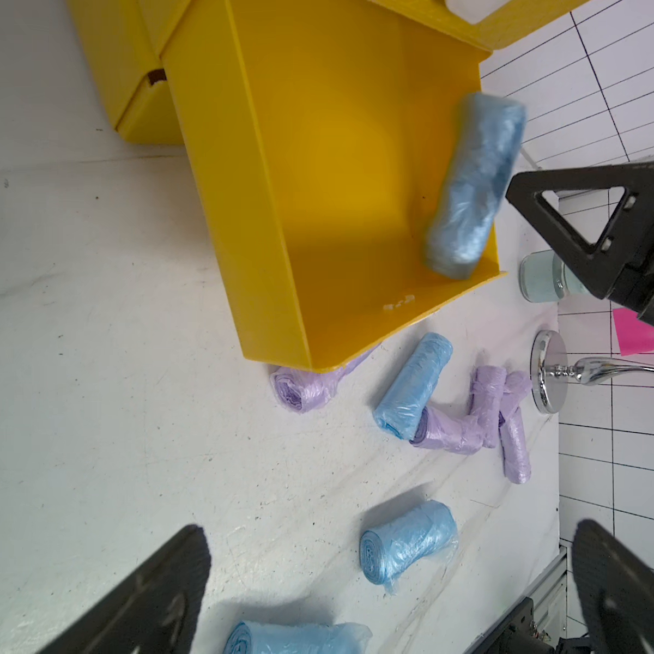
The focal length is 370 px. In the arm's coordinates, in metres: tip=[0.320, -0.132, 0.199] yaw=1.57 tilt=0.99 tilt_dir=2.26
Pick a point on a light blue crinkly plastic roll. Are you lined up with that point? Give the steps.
Light blue crinkly plastic roll: at (473, 186)
Where the gripper would land if lowered vertically: (140, 442)
Error right in the picture ≈ 0.139 m
Error up in the picture ≈ 0.149 m
Picture right, in the arm's axes = (cos(yaw), sin(yaw)) = (cos(1.57), sin(1.57)) = (0.001, 1.000)
Picture up, in the arm's axes = (-sin(yaw), cos(yaw)) = (-1.000, 0.001)
Move = error right × picture right + error up × picture up = 0.139 × (0.001, 1.000) + 0.149 × (-1.000, 0.001) = (-0.149, 0.139) m
Goal = tip + move = (0.320, -0.132) + (-0.149, 0.139) = (0.171, 0.007) m
Length of the move = √((-0.149)² + 0.139²) = 0.204 m
Lined up (within 0.02 m)? 0.204 ≥ 0.02, so no
